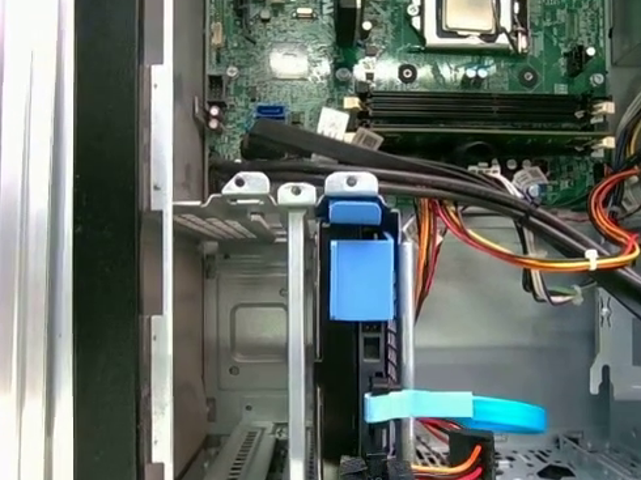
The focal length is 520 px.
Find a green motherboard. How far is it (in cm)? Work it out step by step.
Location: (274, 54)
Edges: (207, 57), (606, 57)
Size in the image = 606 - 207 = 399 px
Real size ≈ 24.7 cm
Distance from the camera = focal length · real size / size in the image = 520 · 24.7 / 399 = 32.2 cm
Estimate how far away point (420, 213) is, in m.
0.261
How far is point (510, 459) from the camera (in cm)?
30.4
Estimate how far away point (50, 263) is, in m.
0.317
